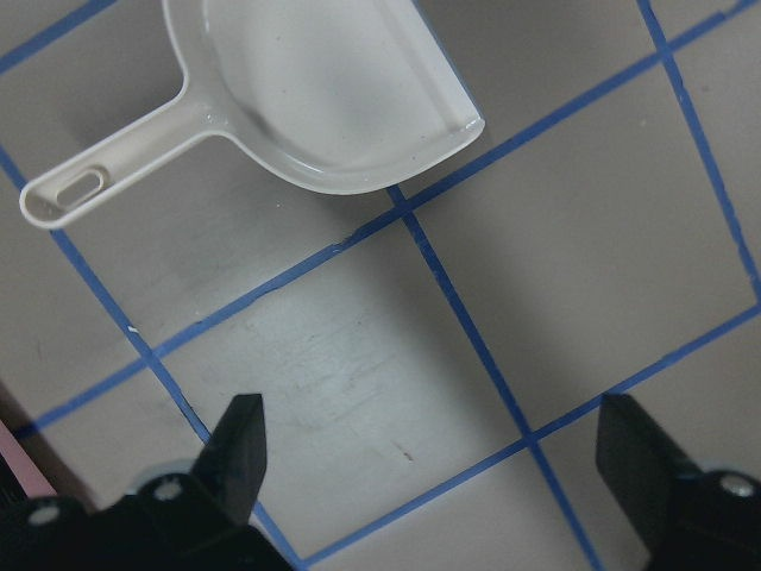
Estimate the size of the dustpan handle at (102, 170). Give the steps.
Real size ≈ 15.3 cm
Edges: (25, 215), (207, 111)
Apparent size = √((207 - 25)² + (215 - 111)²) = 210 px
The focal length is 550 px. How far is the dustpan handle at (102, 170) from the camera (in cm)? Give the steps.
Depth = focal length · real size / apparent size = 550 · 15.3 / 210 = 40.1 cm
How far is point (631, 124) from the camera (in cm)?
46.0
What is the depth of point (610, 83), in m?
0.453
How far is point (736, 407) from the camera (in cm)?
49.5
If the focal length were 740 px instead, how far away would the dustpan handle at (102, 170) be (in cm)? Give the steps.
Depth = focal length · real size / apparent size = 740 · 15.3 / 210 = 53.9 cm
